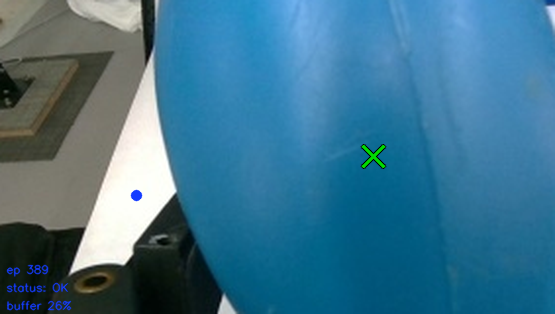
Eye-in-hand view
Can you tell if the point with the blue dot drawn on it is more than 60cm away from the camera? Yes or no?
no
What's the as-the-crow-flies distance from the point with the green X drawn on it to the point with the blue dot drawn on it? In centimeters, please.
23.5cm
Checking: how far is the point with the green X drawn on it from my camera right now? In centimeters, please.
4.8cm
